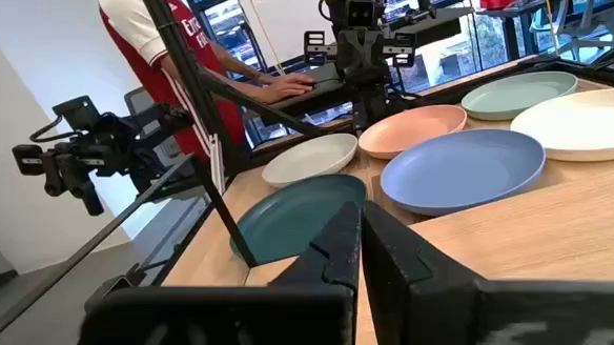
Whether the dark teal plate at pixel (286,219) is to the gripper's right.
A. Yes B. No
B
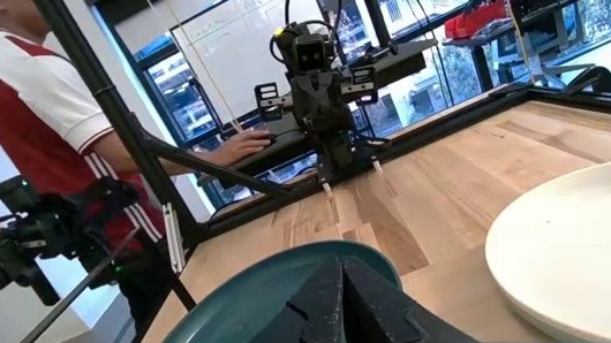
Whether the white plate at pixel (576,242) is to the gripper's right.
A. Yes B. No
A
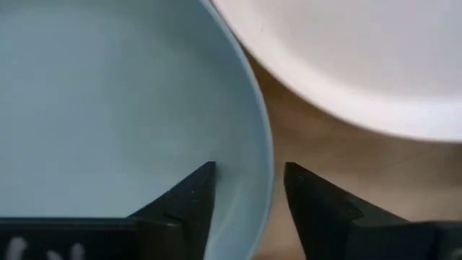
Whether the white plate at pixel (364,55) is to the gripper's right.
A. Yes B. No
A
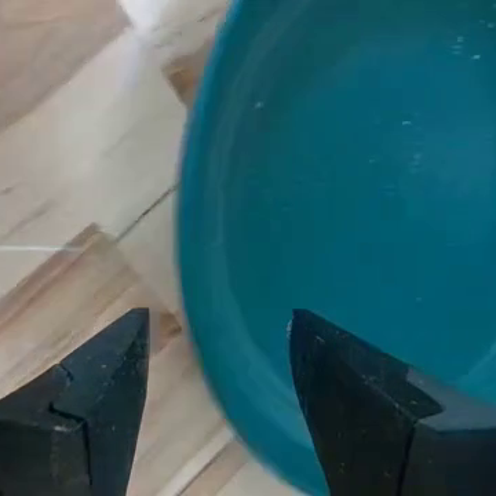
Whether the dark teal plate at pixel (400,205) is to the gripper's right.
A. No B. Yes
B
